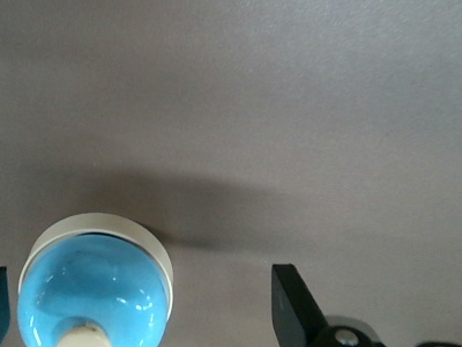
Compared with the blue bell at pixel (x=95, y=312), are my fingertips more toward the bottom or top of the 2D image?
top
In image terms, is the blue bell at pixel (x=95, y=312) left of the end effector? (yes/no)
yes
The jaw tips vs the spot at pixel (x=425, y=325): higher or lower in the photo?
higher
